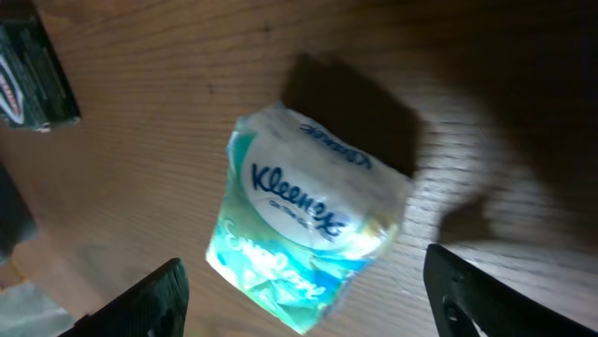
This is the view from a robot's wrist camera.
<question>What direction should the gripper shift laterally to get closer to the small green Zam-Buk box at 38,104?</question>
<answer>left</answer>
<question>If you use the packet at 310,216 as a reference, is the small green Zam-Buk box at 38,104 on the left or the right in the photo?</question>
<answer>left</answer>
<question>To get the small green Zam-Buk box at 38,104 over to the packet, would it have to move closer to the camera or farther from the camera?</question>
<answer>closer</answer>
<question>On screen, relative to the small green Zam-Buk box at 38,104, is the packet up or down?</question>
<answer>down</answer>
